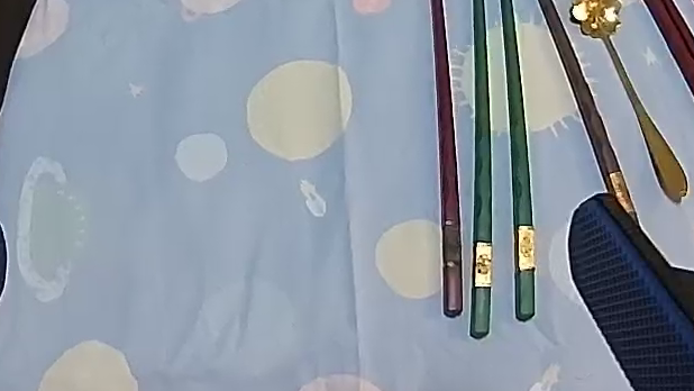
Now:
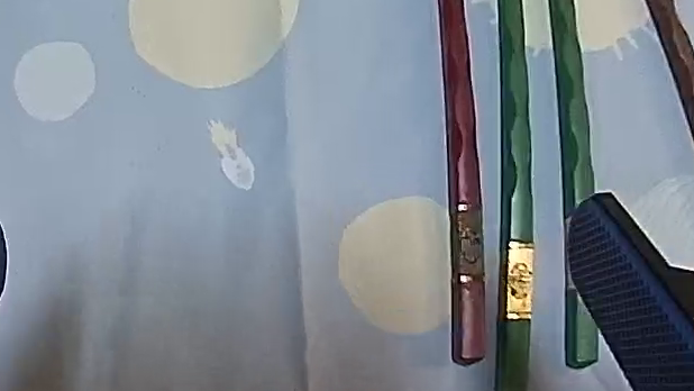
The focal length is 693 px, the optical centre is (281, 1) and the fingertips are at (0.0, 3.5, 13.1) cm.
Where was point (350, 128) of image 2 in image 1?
[383, 181]
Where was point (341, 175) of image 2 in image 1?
[380, 208]
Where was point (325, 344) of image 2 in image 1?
[368, 306]
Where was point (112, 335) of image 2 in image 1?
[238, 306]
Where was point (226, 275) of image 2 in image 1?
[310, 268]
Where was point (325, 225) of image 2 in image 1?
[368, 237]
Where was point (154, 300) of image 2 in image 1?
[265, 285]
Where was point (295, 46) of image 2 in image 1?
[351, 134]
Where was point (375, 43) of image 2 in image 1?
[398, 131]
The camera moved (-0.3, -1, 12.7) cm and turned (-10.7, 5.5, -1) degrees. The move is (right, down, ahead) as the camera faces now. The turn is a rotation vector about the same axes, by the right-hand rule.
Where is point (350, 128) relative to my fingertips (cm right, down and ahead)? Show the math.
In image 1: (383, 181)
Lens distortion: too large to triangulate
Estimated depth: about 18.0 cm
Right of the camera = (x - centre x) * depth / focal length = (350 - 281) * 18.0 / 693 = 1.8 cm
Down from the camera = (y - centre y) * depth / focal length = (128 - 1) * 18.0 / 693 = 3.3 cm
From the fingertips = (right, down, depth) - fingertips = (1.8, 3.3, 18.0) - (0.0, 3.5, 13.1) = (1.8, -0.2, 4.9) cm
Between the fingers? no
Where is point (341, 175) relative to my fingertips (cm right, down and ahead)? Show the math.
In image 1: (380, 208)
Lens distortion: too large to triangulate
Estimated depth: about 17.3 cm
Right of the camera: about 1.5 cm
Down from the camera: about 4.5 cm
From the fingertips = (right, down, depth) - fingertips = (1.5, 4.5, 17.3) - (0.0, 3.5, 13.1) = (1.5, 1.0, 4.2) cm
Between the fingers? no
